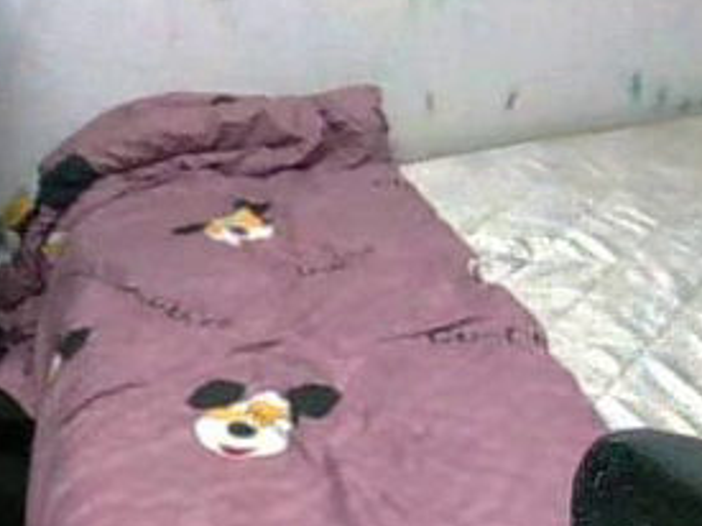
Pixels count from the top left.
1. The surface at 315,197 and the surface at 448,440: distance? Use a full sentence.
Measured in 3D, the distance from the surface at 315,197 to the surface at 448,440 is 59.4cm.
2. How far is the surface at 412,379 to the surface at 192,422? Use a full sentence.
Measured in 3D, the distance from the surface at 412,379 to the surface at 192,422 is 18.8cm.
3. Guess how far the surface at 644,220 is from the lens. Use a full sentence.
The camera sees the surface at 644,220 at a depth of 126.2cm.
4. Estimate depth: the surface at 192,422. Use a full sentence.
From where the picture was taken, the surface at 192,422 is about 84.9cm away.
